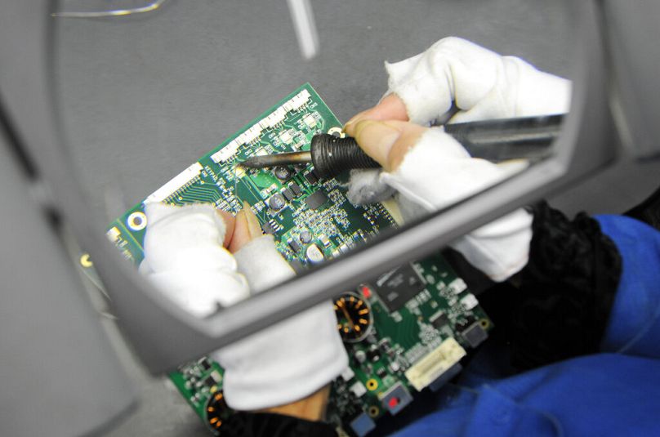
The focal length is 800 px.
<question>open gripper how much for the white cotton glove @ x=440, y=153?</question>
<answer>That'd be about 0.106 m.</answer>
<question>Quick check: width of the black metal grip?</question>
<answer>That'd be about 0.021 m.</answer>
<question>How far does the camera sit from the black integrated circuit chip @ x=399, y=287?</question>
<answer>Somewhere near 0.463 m.</answer>
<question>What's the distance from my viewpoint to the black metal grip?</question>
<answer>That's 0.445 m.</answer>
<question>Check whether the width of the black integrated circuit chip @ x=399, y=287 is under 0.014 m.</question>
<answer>no</answer>
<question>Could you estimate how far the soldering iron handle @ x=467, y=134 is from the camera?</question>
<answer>The camera is 0.417 m from the soldering iron handle @ x=467, y=134.</answer>
